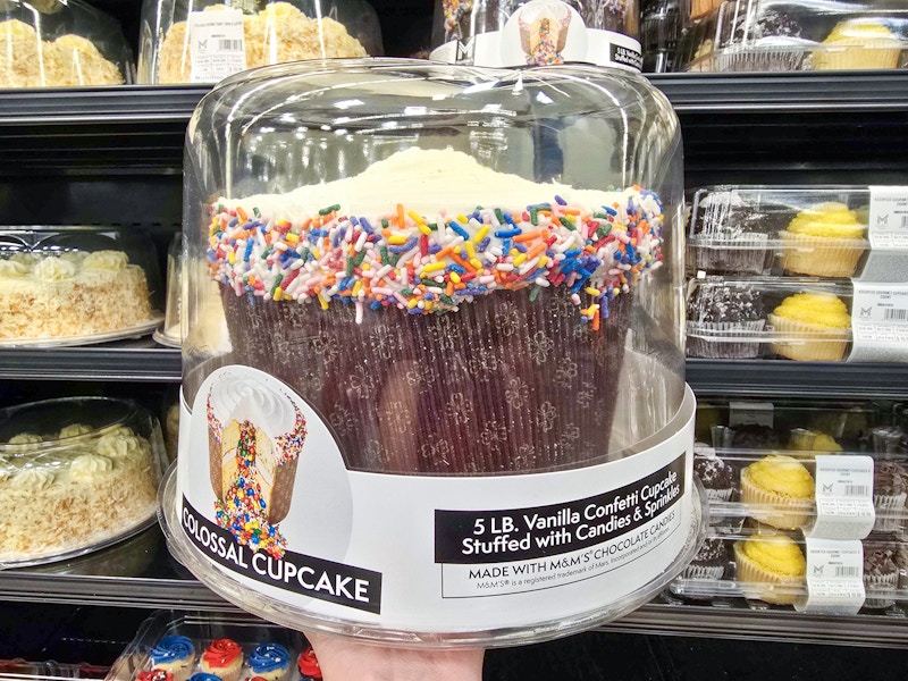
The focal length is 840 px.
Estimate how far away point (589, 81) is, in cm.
49.5
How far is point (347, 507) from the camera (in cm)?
36.0
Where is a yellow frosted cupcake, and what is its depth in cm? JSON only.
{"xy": [824, 241], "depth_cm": 68.9}
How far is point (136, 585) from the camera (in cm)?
74.2
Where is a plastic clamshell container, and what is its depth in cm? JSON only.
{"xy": [780, 230], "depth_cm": 70.3}
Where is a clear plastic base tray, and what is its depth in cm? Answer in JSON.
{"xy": [413, 638], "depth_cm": 36.3}
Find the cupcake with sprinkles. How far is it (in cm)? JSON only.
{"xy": [439, 309], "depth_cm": 35.8}
